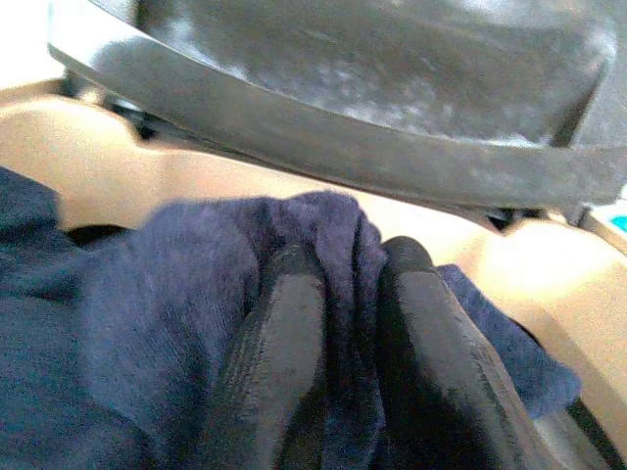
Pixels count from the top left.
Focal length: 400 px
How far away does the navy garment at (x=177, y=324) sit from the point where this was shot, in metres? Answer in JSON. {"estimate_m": 0.076}
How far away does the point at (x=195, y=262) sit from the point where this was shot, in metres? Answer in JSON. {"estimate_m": 0.082}
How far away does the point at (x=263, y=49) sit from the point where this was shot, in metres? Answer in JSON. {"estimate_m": 0.269}
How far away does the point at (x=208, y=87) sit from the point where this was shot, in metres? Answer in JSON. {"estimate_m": 0.270}
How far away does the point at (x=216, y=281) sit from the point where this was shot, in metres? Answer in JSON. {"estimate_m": 0.079}
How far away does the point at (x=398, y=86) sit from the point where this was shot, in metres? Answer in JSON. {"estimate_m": 0.284}
